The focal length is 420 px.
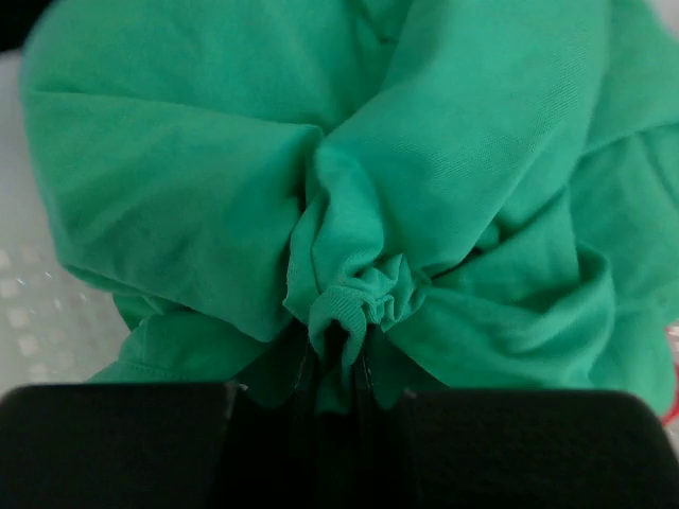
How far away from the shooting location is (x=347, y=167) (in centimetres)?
13.6

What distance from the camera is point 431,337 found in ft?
0.49

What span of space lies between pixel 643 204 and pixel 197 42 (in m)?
0.19

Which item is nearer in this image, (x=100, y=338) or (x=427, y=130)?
(x=427, y=130)

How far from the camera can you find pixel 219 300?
13.4 cm

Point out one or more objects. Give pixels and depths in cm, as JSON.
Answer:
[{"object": "green cloth", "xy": [424, 148], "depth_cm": 13.3}]

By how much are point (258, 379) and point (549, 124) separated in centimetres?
13.3

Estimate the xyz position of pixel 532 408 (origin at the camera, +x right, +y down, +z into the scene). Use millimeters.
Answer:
(15, 12, 33)

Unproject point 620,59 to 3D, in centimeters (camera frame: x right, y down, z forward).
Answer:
(11.6, -8.4, 17.1)

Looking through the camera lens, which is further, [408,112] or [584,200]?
[584,200]

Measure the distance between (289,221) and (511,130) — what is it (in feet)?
0.27

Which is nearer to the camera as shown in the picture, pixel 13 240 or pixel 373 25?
pixel 373 25

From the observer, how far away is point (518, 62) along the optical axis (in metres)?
0.14

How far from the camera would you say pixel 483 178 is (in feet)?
0.45

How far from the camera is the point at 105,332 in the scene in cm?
22.0

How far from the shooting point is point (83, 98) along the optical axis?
13.7cm

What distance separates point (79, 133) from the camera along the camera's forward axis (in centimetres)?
13.4

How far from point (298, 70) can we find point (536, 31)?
86mm
